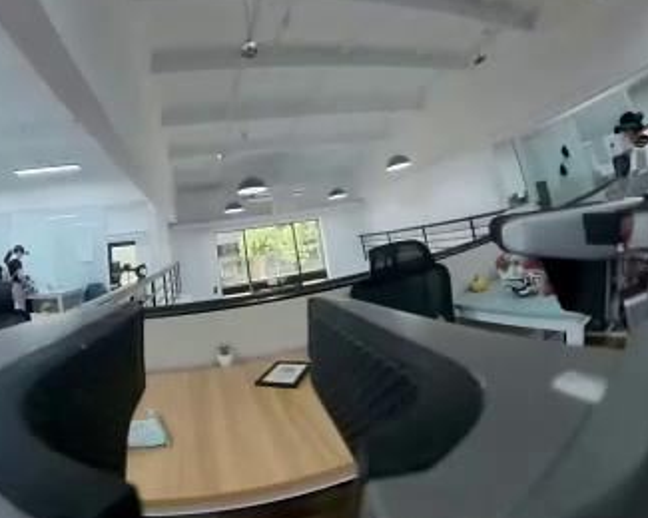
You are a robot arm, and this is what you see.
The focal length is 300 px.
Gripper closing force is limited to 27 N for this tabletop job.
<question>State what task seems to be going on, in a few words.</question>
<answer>Possibly handling items on a tabletop.</answer>
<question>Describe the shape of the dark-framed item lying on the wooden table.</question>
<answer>The framed item is rectangular.</answer>
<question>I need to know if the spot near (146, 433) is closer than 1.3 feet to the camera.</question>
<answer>no</answer>
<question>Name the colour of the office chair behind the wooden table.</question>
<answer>The office chair is black.</answer>
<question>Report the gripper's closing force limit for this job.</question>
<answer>The closing force limit is 27 N.</answer>
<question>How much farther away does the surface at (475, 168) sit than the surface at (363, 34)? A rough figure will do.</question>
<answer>The surface at (475, 168) is 9 feet farther back.</answer>
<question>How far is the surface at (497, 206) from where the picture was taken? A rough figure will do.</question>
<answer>21 feet.</answer>
